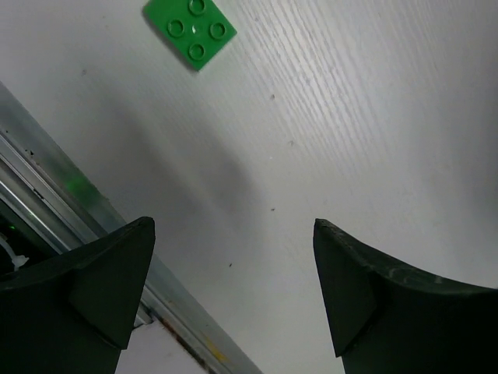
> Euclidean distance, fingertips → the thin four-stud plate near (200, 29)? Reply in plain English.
Looks like 109 millimeters.
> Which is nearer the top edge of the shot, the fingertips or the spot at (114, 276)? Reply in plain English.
The fingertips are closer to the top edge than the spot at (114, 276).
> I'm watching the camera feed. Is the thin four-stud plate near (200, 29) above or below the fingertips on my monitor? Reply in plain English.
The thin four-stud plate near (200, 29) appears above the fingertips in the frame.
